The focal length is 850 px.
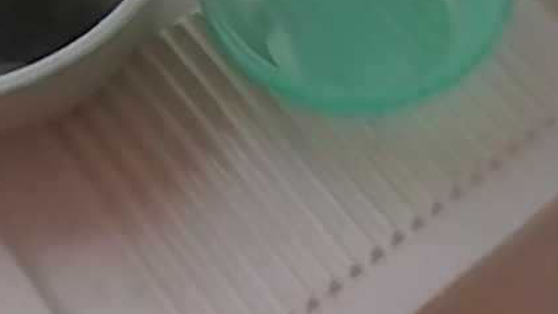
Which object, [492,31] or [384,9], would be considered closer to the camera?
[492,31]

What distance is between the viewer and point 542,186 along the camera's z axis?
614 mm

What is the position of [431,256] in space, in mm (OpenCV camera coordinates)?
(109, 71, 596)

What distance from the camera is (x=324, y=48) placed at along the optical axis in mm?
652

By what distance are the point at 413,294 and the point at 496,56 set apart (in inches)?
7.88

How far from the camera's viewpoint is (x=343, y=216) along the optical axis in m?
0.606

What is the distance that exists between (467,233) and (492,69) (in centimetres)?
13.6

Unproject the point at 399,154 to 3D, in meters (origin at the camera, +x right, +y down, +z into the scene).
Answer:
(0.090, -0.002, 0.625)

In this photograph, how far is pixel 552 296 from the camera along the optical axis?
0.653m

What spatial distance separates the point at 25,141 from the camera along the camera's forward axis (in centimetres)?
64.0

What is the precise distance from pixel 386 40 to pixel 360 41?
21mm

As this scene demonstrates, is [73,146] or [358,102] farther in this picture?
[73,146]

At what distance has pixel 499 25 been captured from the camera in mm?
578

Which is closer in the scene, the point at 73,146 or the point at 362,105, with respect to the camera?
the point at 362,105

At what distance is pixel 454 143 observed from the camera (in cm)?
62.8

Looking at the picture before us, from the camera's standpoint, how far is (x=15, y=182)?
649mm

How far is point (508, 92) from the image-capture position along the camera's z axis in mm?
643

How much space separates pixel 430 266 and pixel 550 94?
170mm

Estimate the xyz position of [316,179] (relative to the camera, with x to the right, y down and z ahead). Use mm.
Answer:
(28, 16, 616)

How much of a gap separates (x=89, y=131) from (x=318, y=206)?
0.595 ft

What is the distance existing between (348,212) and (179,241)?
122mm
